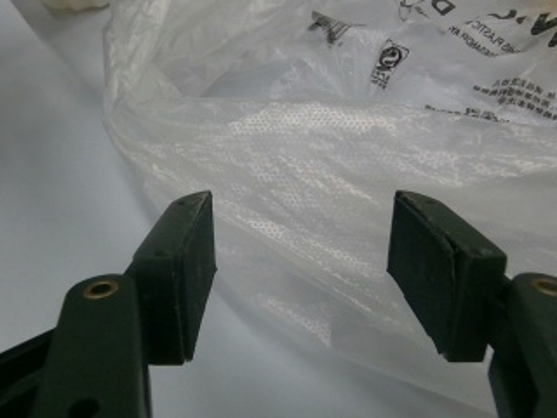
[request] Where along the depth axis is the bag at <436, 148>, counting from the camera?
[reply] It's roughly 11.1 centimetres from the lens.
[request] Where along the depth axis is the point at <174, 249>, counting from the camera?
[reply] It's roughly 7.1 centimetres from the lens.
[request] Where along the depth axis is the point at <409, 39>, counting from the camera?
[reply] It's roughly 18.5 centimetres from the lens.
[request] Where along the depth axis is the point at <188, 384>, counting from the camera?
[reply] It's roughly 13.9 centimetres from the lens.
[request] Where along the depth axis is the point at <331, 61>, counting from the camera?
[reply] It's roughly 19.0 centimetres from the lens.
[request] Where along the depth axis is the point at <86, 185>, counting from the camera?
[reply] It's roughly 20.2 centimetres from the lens.
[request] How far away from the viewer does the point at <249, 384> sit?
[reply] Roughly 13.4 centimetres.
